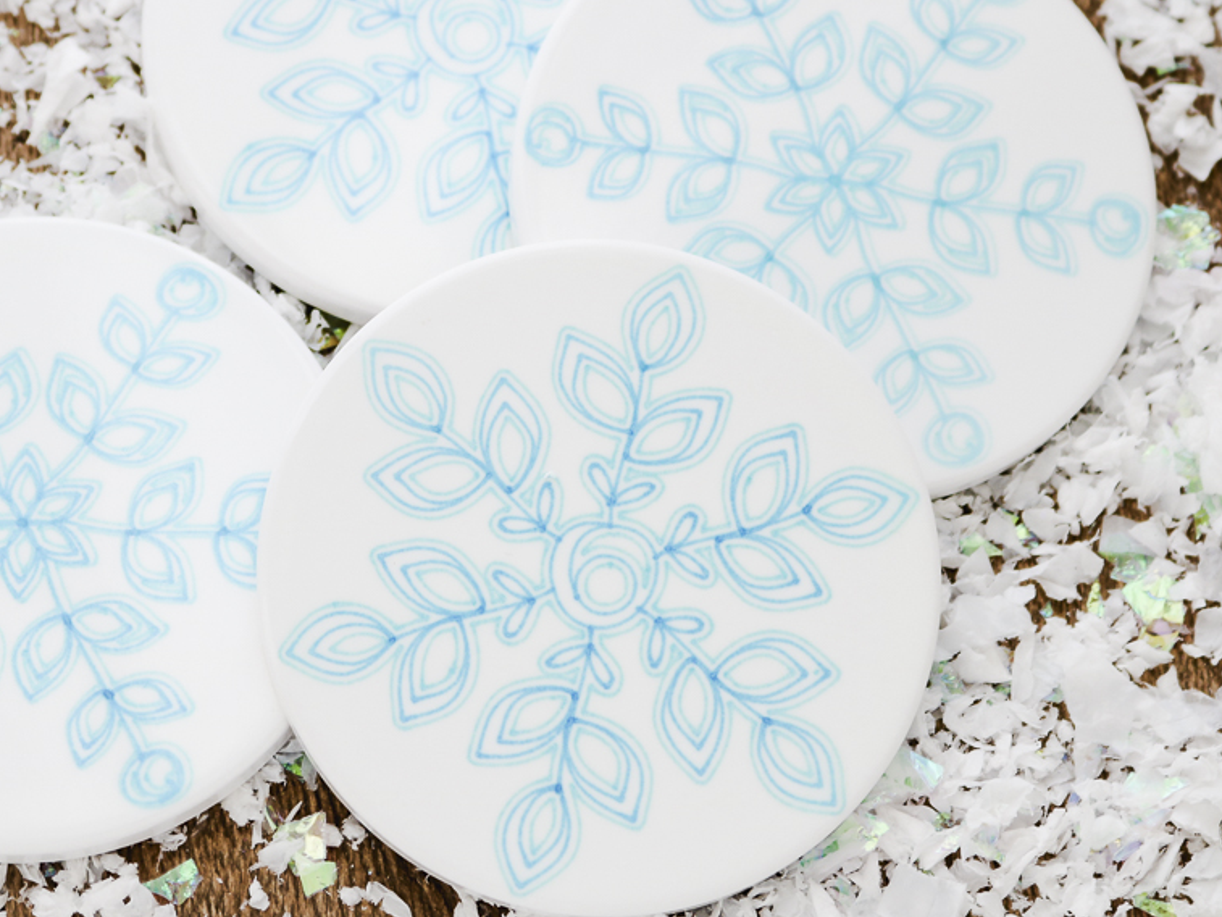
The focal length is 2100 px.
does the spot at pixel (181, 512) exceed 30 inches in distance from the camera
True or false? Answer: false
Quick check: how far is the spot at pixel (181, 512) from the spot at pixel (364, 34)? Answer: 3 inches
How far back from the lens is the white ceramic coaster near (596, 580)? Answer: 12 inches
